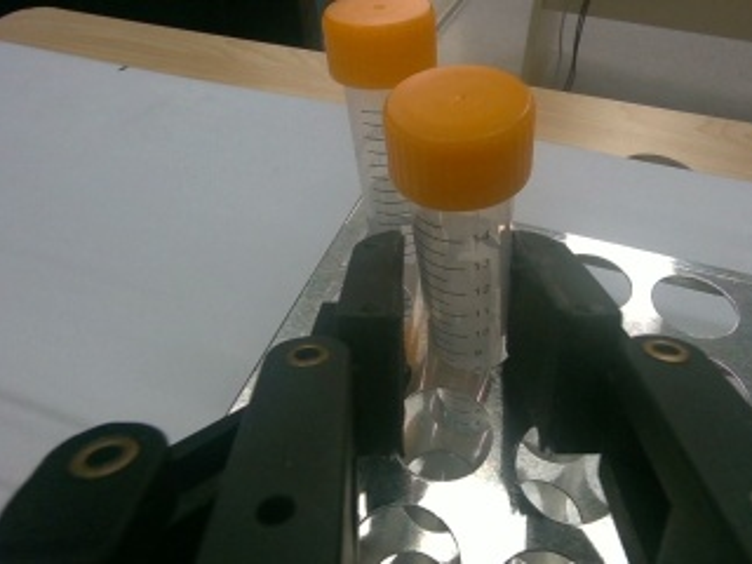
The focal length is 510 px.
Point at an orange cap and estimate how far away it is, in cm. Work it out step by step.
Location: (381, 41)
Endpoints: (325, 44), (435, 44)
Size in pixels = 435 - 325 = 110 px
Real size ~ 2.0 cm
Depth = focal length * real size / size in pixels = 510 * 2.0 / 110 = 9.3 cm
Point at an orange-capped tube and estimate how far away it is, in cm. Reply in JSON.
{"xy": [459, 109], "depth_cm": 6.1}
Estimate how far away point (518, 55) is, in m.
1.883
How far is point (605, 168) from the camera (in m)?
0.273
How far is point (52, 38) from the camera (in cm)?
41.4
